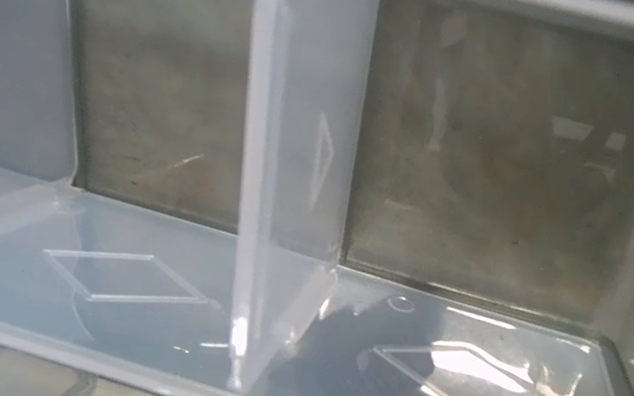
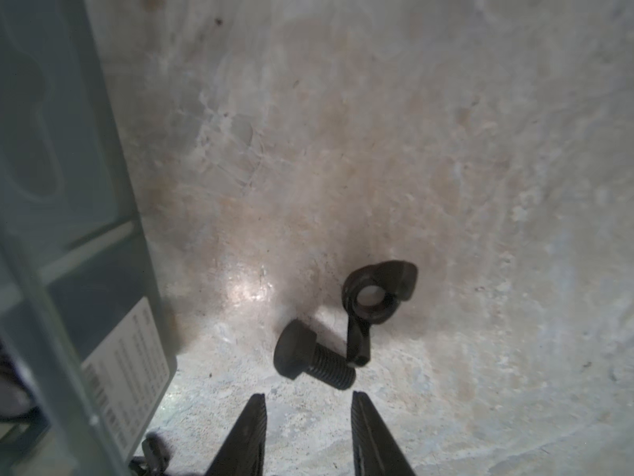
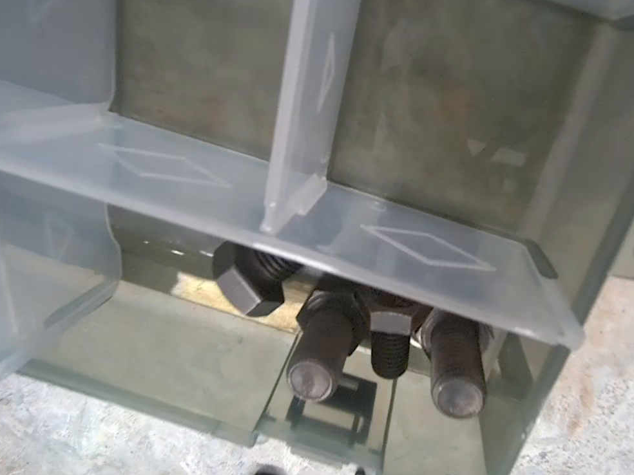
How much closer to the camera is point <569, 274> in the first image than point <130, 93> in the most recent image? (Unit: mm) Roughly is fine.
42 millimetres.
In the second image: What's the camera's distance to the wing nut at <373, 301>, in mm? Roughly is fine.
About 102 millimetres.
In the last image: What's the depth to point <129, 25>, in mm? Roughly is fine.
About 149 millimetres.
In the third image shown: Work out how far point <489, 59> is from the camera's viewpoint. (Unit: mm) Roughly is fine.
About 120 millimetres.
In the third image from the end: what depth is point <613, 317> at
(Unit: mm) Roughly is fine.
About 114 millimetres.
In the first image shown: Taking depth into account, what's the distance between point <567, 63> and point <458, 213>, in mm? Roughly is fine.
About 40 millimetres.
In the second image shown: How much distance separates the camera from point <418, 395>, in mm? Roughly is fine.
About 123 millimetres.
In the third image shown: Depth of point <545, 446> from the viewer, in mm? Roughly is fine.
About 160 millimetres.
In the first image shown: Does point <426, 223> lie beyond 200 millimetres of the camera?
No.
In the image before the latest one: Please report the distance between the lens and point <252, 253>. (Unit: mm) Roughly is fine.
About 99 millimetres.
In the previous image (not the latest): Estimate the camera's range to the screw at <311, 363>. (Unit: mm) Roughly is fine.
About 101 millimetres.
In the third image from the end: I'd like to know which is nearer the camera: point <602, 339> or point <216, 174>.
Point <602, 339>.
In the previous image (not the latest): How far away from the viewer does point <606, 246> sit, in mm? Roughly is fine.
About 95 millimetres.
